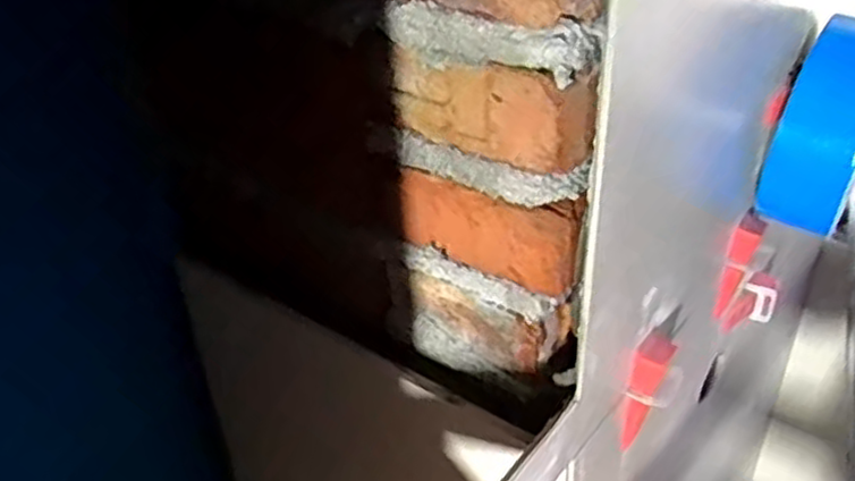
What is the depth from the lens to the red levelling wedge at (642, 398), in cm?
42.9
